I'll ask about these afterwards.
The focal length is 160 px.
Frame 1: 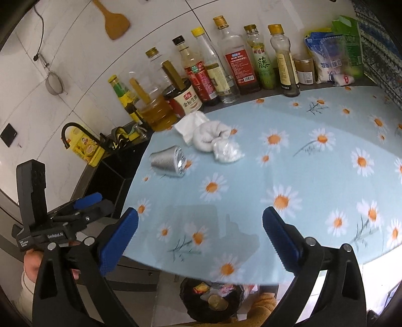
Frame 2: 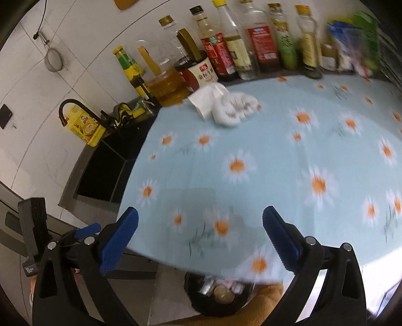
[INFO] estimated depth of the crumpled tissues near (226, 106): 10.6 inches
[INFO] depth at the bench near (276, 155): 8.7 inches
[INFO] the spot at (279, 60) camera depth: 12.3 inches
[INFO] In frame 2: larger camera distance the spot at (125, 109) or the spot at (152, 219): the spot at (125, 109)
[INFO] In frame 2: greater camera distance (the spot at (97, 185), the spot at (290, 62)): the spot at (97, 185)
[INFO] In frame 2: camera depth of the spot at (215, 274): 6.7 inches
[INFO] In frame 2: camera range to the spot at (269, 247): 6.3 inches
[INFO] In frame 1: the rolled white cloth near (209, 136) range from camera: 13.0 inches
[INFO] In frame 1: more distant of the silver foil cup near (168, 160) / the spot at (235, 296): the spot at (235, 296)
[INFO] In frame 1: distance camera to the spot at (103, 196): 27.1 inches
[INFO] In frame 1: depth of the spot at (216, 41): 12.4 inches
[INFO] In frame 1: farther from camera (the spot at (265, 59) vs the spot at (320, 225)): the spot at (265, 59)
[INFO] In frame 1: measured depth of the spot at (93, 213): 5.6 inches
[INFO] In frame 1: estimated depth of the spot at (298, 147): 9.8 inches
